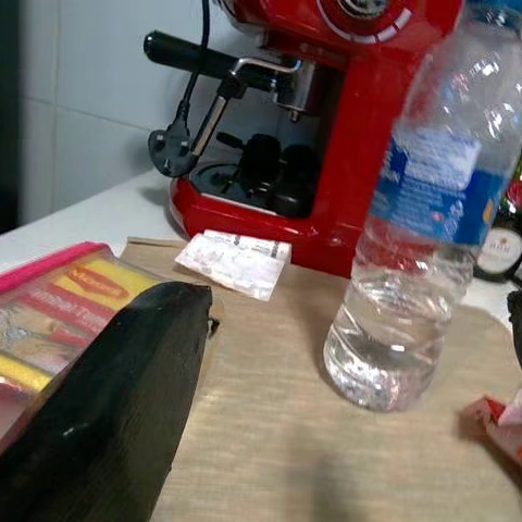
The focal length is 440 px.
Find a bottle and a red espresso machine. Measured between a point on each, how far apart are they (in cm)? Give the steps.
Bottle: at (457, 135), depth: about 19.0 cm
Red espresso machine: at (351, 54), depth: about 34.7 cm
Gap in the image plane: about 11.3 cm
Depth gap = 34.7 - 19.0 = 15.7 cm
Straight-line distance = sqrt(gap in the image plane^2 + depth gap^2) = sqrt(11.3^2 + 15.7^2) = 19.3 cm
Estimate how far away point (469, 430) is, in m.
0.250
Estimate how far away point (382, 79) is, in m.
0.352
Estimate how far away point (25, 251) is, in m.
0.311
